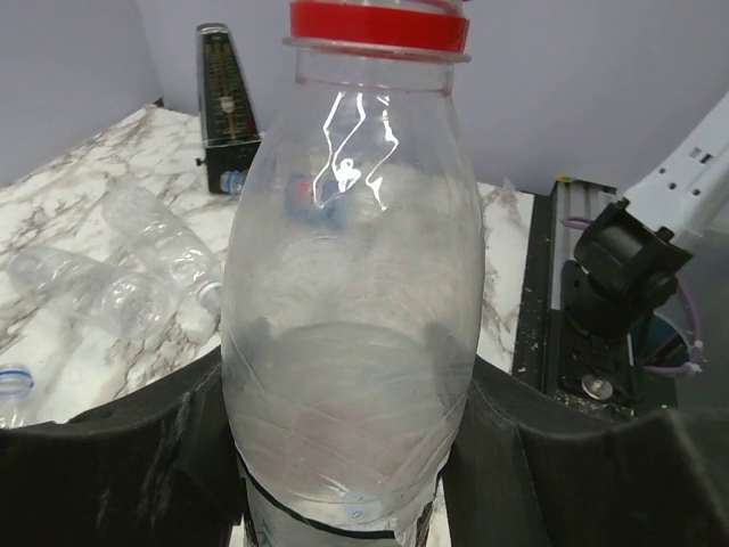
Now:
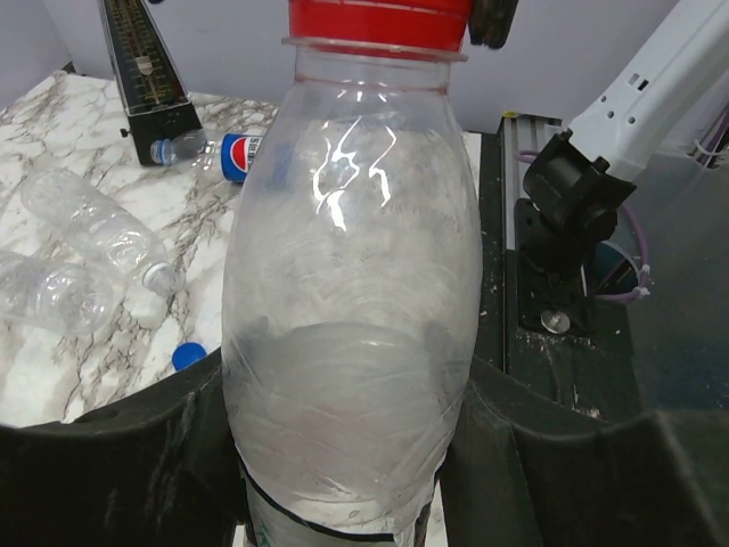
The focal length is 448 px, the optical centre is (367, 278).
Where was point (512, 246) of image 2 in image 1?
[556, 306]
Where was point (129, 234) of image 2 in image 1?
[191, 252]
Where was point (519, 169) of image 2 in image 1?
[570, 232]
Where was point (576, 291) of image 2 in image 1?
[622, 358]
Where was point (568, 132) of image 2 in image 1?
[625, 201]
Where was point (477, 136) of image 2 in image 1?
[530, 196]
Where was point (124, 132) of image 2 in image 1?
[199, 162]
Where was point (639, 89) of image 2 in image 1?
[702, 162]
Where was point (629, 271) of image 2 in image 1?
[680, 348]
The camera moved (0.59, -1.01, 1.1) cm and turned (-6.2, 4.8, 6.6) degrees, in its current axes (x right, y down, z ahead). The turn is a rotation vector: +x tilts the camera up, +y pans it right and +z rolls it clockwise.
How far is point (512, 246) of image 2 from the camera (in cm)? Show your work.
In image 1: (556, 306)
Lens distortion: small
Without the rotation = (556, 306) rotated by (6.2, -4.8, -6.6) degrees = (513, 238)
Shift in y = 238 - 246 = -8 px, too small to triangulate
Depth by eye ~ 53.3 cm
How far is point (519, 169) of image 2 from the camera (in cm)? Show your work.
In image 1: (570, 232)
Lens distortion: small
Without the rotation = (570, 232) rotated by (6.2, -4.8, -6.6) degrees = (521, 164)
Shift in y = 164 - 169 = -5 px, too small to triangulate
Depth by eye ~ 62.4 cm
